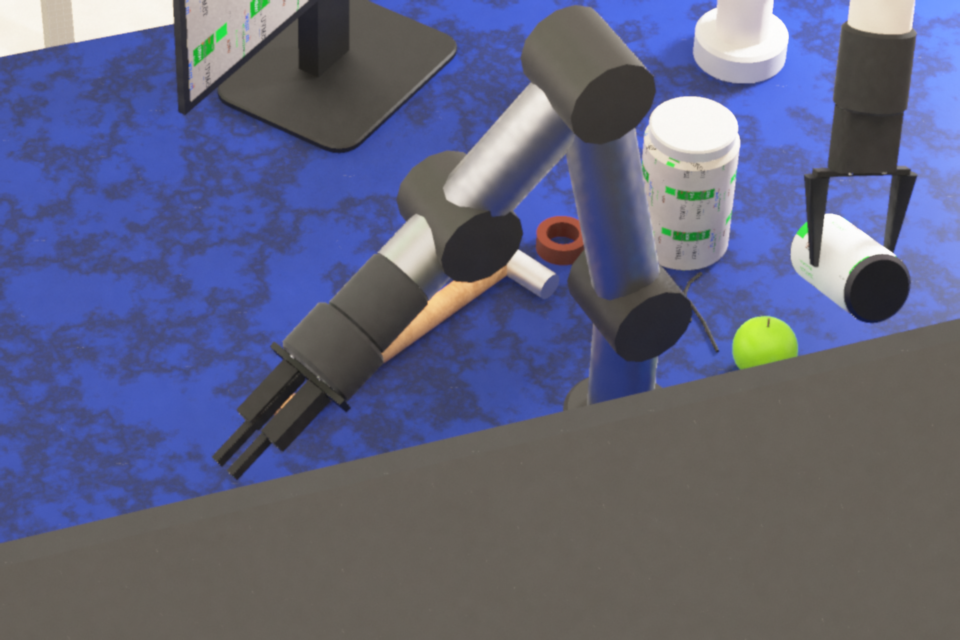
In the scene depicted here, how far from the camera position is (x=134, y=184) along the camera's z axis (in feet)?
9.501

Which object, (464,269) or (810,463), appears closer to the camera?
(810,463)

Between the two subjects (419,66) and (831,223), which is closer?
(831,223)

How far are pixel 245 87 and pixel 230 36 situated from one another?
0.197 m

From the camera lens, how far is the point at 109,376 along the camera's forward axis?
270.1cm

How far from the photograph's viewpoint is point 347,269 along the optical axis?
9.238ft

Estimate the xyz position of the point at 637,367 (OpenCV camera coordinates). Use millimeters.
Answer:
(137, 41, 2568)

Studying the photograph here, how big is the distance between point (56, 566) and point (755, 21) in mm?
1318

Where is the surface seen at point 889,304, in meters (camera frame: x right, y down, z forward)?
(0.366, -0.014, 2.639)

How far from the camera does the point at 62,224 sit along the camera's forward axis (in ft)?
9.351

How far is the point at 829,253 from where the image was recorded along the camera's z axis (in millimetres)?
2660

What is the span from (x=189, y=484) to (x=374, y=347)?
0.271m

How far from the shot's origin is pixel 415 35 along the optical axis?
3.064 metres

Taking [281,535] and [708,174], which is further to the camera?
[708,174]

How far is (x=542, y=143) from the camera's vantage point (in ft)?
7.760

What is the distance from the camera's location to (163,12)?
449.1cm

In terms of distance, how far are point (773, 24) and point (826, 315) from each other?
403 millimetres
